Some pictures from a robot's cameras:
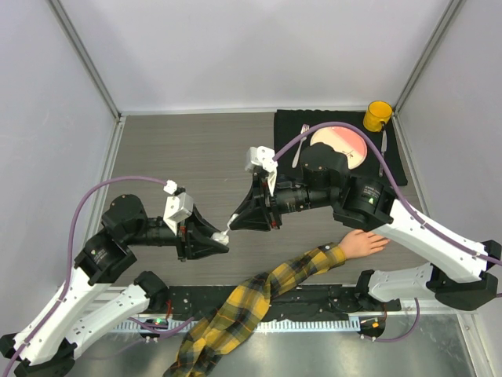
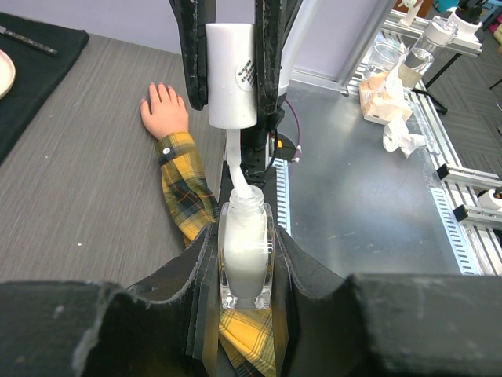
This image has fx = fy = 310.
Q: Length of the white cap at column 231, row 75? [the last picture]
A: roughly 3.0 cm
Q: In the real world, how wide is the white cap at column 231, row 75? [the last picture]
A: roughly 1.4 cm
